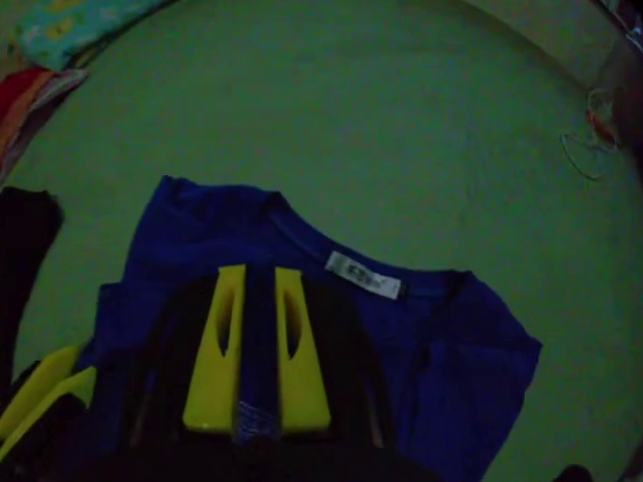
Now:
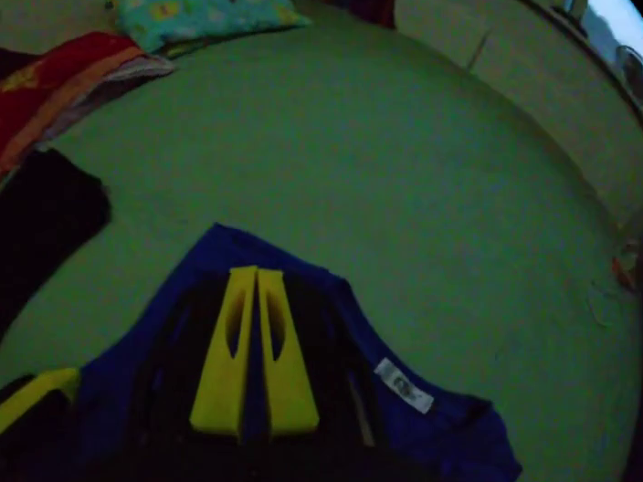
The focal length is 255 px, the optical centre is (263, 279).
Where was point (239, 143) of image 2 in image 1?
[155, 111]
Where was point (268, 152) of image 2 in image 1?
[181, 108]
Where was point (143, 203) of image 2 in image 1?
[88, 195]
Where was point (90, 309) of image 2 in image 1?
[68, 298]
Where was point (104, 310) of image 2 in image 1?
[79, 294]
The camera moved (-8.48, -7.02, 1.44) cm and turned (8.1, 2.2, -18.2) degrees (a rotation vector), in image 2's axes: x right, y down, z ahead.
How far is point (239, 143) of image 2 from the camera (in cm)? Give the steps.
Same point in image 1: (155, 111)
Lens distortion: too large to triangulate
Depth by eye ≈ 46.8 cm
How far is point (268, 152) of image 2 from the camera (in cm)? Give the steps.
Same point in image 1: (181, 108)
Lens distortion: too large to triangulate
Depth by eye ≈ 45.4 cm
